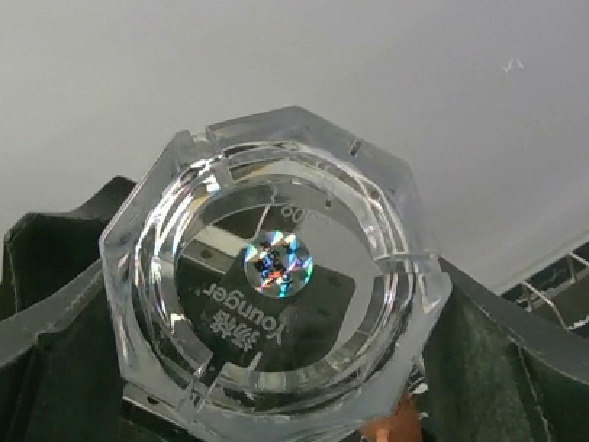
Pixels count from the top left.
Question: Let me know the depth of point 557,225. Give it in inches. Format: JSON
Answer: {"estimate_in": 34.8}

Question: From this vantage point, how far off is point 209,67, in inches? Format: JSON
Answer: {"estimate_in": 27.4}

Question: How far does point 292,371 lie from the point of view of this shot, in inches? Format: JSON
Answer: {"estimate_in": 4.4}

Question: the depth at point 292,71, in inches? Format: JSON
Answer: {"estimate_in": 28.2}

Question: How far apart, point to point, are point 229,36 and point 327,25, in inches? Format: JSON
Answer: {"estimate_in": 4.8}

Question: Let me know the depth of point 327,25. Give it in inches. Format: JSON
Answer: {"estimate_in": 27.5}

